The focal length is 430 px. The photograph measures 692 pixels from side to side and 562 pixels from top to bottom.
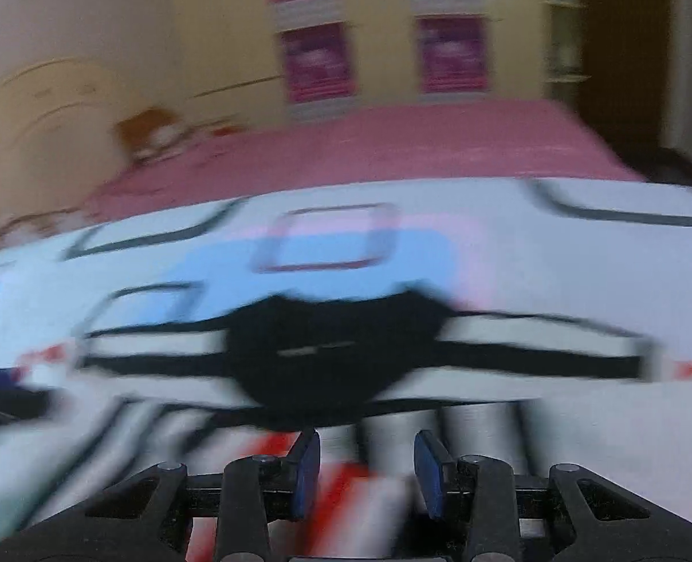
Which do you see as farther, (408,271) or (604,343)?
(408,271)

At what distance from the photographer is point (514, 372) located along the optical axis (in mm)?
206

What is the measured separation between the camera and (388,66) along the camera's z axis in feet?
7.110

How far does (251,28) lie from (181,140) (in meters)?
0.876

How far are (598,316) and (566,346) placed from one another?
0.145ft

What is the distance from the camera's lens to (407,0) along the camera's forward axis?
6.361 ft

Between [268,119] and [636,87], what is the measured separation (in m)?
2.548

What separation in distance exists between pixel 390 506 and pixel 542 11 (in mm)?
2589

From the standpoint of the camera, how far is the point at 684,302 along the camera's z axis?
0.231m

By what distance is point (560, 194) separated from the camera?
1.241ft

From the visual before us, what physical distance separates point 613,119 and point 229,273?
10.386 ft

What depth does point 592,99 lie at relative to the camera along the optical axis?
2.434m

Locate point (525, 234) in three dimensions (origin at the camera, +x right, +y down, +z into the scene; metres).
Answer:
(0.145, -0.041, 0.325)

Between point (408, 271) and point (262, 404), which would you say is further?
point (408, 271)

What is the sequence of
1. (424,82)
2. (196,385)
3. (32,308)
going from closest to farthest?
(196,385)
(32,308)
(424,82)

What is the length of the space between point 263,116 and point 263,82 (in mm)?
213

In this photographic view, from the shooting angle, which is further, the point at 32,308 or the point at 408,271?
the point at 32,308

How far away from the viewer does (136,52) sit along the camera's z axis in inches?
67.61

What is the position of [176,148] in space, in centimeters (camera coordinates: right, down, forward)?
(-75.0, -60.5, 174.0)

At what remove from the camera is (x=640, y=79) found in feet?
7.492

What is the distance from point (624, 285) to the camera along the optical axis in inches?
10.06

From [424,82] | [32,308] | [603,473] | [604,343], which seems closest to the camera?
[603,473]

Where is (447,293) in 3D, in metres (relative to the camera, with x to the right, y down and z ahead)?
(0.067, 0.007, 0.276)
